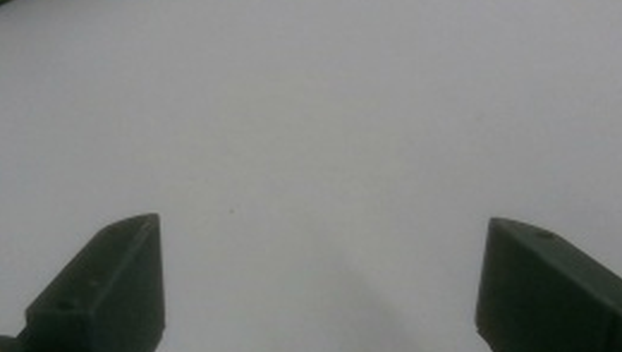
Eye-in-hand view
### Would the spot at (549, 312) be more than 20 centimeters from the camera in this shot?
no

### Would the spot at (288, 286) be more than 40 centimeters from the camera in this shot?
no

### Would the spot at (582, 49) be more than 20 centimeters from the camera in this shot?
yes

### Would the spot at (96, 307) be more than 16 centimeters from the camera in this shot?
no

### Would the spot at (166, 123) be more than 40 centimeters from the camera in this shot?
no

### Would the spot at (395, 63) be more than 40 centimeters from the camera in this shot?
no

